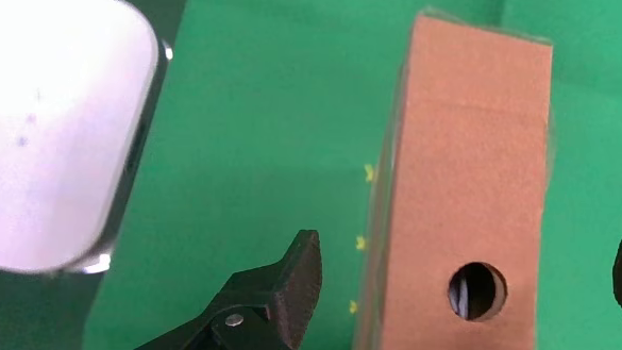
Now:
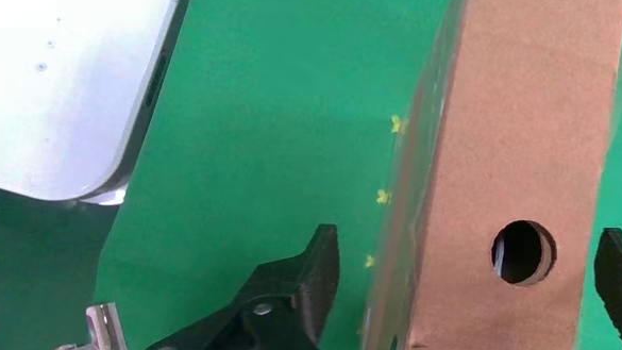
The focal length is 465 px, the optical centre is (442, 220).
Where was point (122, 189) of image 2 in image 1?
[107, 256]
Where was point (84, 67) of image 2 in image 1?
[65, 139]
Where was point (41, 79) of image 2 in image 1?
[24, 152]
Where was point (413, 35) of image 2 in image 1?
[381, 87]
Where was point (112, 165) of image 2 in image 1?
[95, 232]
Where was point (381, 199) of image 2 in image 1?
[360, 245]
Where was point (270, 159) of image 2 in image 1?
[252, 214]
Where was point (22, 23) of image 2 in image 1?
[4, 102]
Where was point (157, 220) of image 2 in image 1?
[142, 282]
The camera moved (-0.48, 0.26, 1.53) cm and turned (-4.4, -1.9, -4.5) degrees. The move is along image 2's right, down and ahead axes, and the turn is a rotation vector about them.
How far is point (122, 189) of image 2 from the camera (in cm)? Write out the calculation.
Same point in image 1: (107, 256)
Lens distortion: small
Without the rotation = (107, 256) rotated by (4.4, 1.9, 4.5) degrees = (130, 195)
Parallax in x = 130 − 122 = 8 px, too small to triangulate
Estimated depth ≈ 38.6 cm
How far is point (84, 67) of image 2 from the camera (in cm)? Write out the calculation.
Same point in image 1: (65, 139)
Lens distortion: small
Without the rotation = (65, 139) rotated by (4.4, 1.9, 4.5) degrees = (92, 75)
Parallax in x = 92 − 84 = 8 px, too small to triangulate
Estimated depth ≈ 36.9 cm
